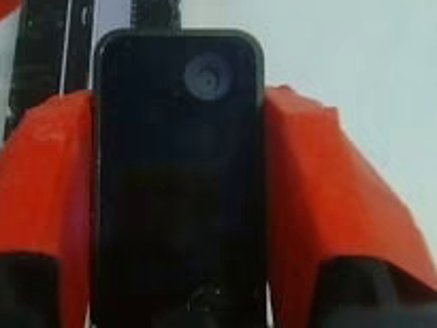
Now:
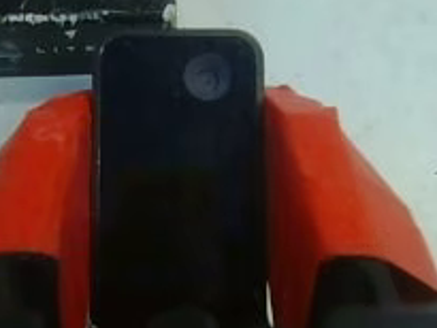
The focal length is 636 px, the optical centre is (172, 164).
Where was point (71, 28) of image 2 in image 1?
hidden
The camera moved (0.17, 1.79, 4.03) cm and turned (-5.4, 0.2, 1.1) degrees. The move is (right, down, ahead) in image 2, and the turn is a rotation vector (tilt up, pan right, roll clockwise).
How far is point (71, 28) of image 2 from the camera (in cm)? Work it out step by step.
Match in image 1: hidden, so can't triangulate
Depth by eye ~ 14.7 cm
